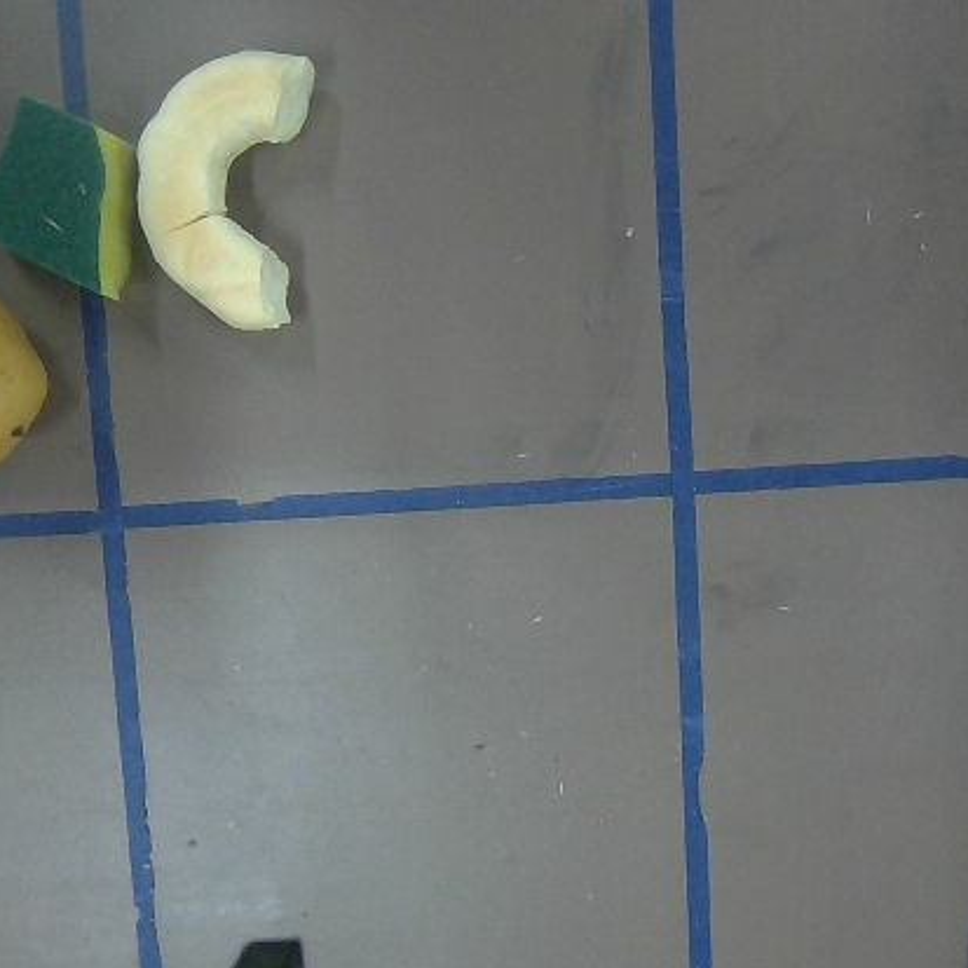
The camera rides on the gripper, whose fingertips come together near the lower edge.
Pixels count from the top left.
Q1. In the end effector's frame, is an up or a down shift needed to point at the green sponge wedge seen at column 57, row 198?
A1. up

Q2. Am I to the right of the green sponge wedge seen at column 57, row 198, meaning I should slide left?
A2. yes

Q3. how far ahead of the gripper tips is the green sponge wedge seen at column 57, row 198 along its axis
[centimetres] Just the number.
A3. 28.2

